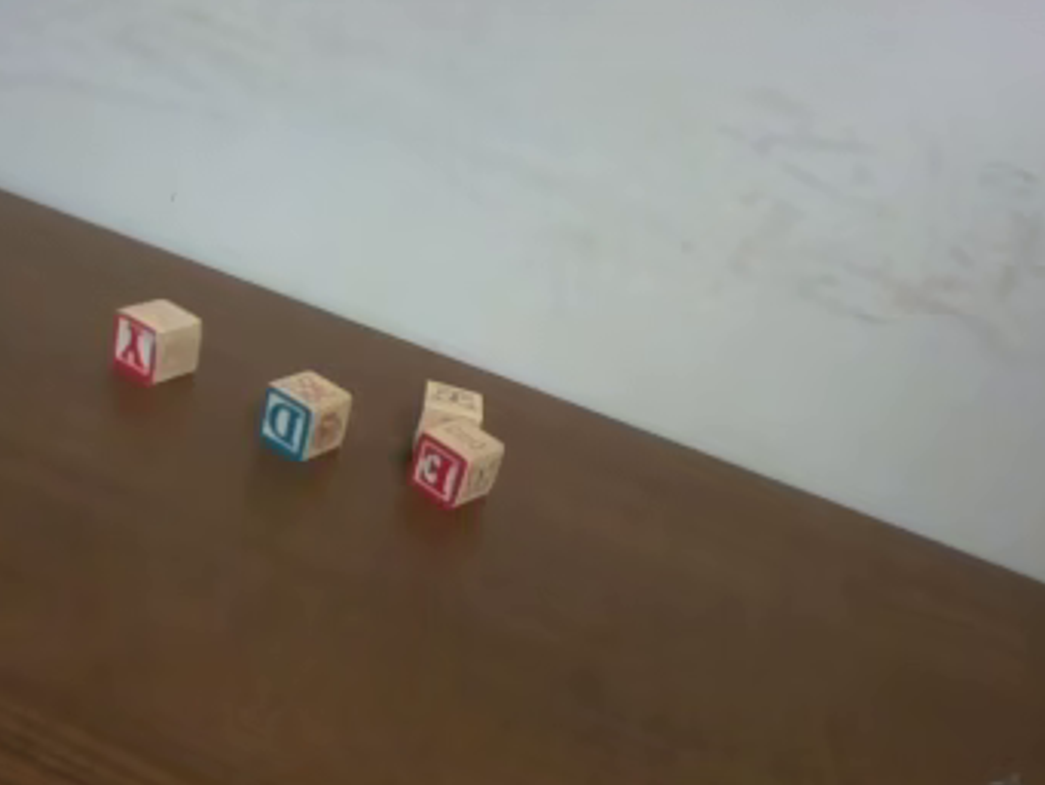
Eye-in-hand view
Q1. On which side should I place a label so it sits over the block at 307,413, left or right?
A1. left

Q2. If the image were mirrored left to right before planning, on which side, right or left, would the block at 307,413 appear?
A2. right

